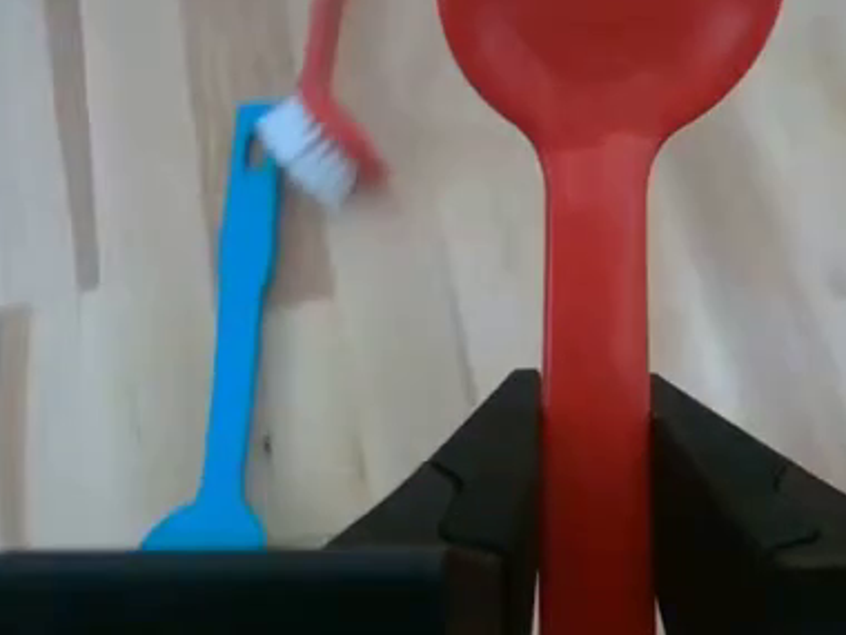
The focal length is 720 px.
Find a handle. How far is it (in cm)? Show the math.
Pixel: (597, 596)
Edges: (545, 405), (649, 405)
Span in pixels = 649 - 545 = 104 px
Real span: about 1.3 cm
Distance from the camera = focal length * real span / span in pixels = 720 * 1.3 / 104 = 9.0 cm
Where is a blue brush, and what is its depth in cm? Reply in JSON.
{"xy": [212, 522], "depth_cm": 25.0}
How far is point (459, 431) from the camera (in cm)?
8.3
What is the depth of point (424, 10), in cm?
32.6
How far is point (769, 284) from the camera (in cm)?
27.7
